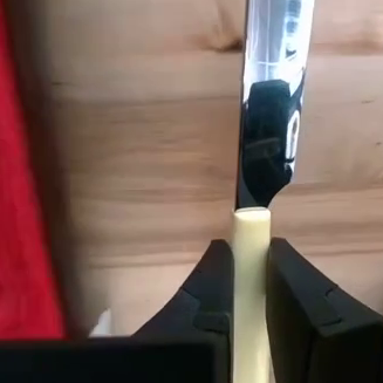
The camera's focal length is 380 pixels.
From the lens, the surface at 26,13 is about 109mm away.
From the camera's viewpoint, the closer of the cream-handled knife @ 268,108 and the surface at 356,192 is the cream-handled knife @ 268,108.
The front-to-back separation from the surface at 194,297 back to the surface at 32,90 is 47mm.
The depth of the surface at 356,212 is 135mm.
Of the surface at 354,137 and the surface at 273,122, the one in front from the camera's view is the surface at 273,122.
